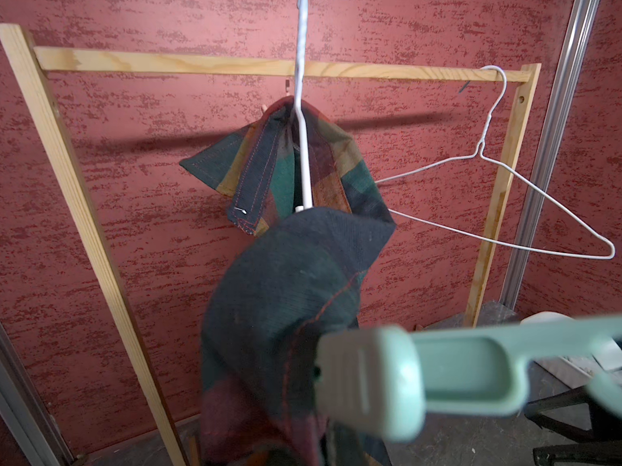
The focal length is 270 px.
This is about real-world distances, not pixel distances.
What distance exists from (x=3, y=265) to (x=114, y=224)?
0.488 feet

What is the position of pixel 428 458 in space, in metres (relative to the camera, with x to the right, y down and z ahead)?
(0.215, 0.386, 0.491)

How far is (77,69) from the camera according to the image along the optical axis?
0.20 meters

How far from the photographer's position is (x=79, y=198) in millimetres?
216

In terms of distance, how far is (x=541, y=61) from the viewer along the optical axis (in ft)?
2.08

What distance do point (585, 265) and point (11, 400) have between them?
1226 millimetres

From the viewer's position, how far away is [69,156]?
0.21 meters

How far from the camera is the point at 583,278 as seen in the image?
0.71 meters

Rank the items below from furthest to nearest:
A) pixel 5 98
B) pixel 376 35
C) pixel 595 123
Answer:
pixel 595 123
pixel 376 35
pixel 5 98

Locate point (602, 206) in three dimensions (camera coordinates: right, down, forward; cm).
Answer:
(71.2, -6.2, 65.2)

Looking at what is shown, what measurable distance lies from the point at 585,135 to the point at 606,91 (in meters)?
0.09

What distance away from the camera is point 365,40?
46.4cm

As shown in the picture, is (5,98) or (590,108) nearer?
(5,98)

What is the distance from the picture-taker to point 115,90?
1.213 ft

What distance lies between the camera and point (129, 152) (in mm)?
398

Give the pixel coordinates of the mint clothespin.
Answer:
(455, 369)

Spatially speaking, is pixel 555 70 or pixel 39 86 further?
pixel 555 70

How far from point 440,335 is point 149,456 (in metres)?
0.67
